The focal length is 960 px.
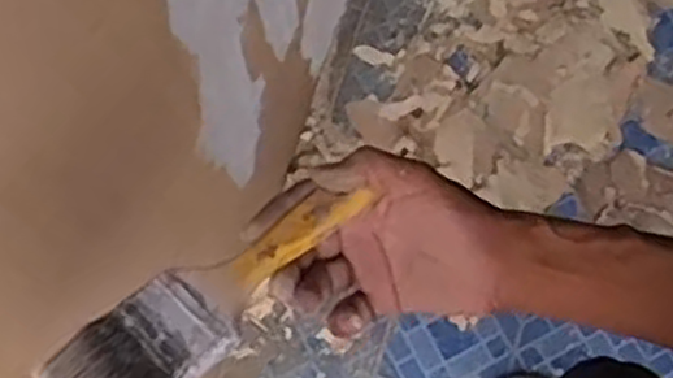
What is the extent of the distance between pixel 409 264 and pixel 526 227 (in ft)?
0.23

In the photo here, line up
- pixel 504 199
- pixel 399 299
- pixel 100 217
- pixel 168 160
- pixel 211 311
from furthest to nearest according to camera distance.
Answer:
pixel 504 199
pixel 168 160
pixel 100 217
pixel 399 299
pixel 211 311

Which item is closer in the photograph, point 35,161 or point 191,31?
point 35,161

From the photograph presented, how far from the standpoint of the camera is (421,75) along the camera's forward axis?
1.66m

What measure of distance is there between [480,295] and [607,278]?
68 mm

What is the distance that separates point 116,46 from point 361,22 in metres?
0.94

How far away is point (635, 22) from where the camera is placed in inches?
66.32

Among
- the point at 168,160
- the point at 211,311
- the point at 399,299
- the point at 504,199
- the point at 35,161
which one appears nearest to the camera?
the point at 211,311

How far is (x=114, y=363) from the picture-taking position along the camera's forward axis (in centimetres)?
47.6

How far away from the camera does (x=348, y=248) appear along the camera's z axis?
0.55 meters

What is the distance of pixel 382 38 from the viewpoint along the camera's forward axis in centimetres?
169.4

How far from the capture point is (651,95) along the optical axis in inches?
64.27

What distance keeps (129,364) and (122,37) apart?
0.43 m

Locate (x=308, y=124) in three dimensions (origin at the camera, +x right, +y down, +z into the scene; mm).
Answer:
(-47, -111, 1653)

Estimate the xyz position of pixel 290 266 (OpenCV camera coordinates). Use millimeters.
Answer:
(-24, 41, 512)

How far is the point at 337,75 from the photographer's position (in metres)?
1.68

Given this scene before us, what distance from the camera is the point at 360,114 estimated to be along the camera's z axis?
1660 mm

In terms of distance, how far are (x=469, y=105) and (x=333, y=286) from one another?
3.742 ft

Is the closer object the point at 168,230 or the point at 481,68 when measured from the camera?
the point at 168,230

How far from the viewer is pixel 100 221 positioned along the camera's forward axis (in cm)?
90.3

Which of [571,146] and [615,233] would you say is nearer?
[615,233]

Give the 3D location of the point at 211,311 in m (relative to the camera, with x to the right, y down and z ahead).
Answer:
(-0.063, 0.061, 0.489)

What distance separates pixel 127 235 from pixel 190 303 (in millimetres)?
495
